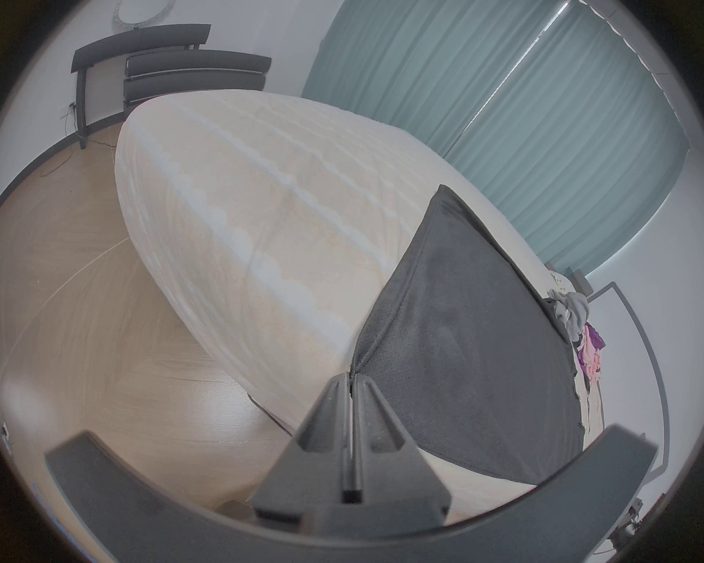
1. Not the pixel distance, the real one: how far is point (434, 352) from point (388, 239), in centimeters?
The distance is about 10.9 centimeters.
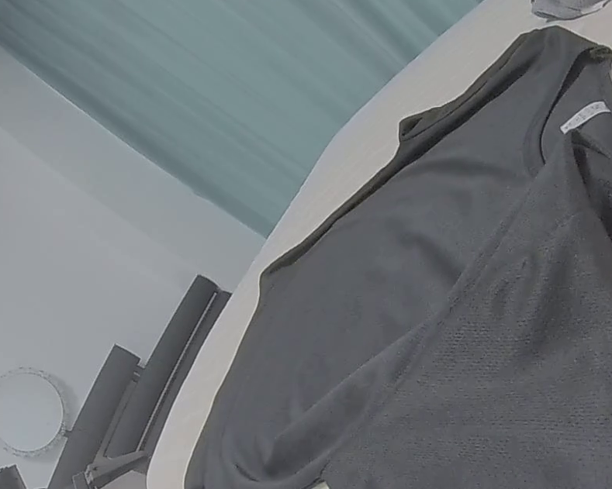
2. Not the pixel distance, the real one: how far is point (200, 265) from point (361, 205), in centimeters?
The distance is about 236.4 centimeters.
